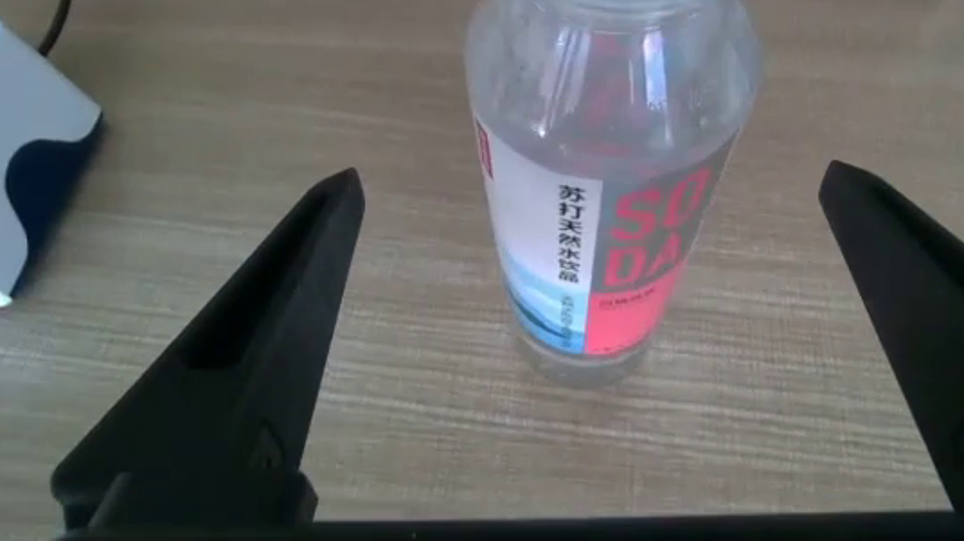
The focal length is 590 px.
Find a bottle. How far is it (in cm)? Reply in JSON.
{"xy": [614, 49], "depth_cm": 8.9}
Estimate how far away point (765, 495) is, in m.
0.204
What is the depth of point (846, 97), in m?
0.304
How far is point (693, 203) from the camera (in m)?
0.119
